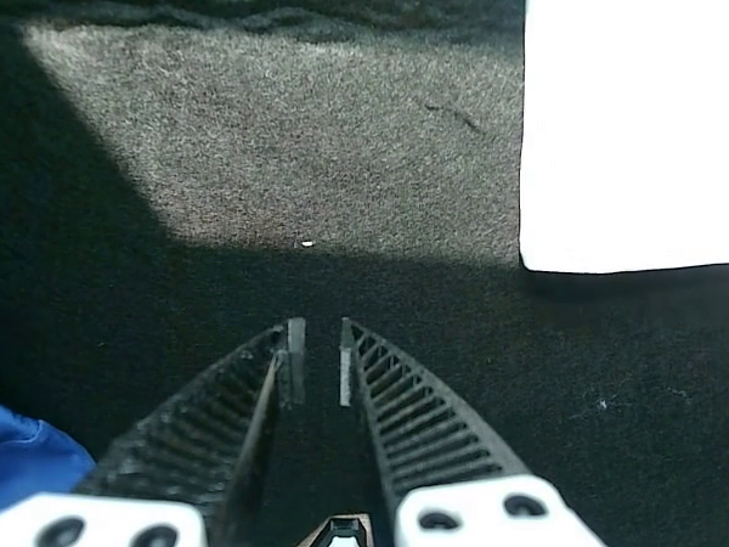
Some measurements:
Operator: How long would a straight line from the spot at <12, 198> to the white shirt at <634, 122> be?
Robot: About 22.6 centimetres
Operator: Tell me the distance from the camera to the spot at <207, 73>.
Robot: About 19.2 centimetres
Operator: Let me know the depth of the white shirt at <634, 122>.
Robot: About 19.4 centimetres
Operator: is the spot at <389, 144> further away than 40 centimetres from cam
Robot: No
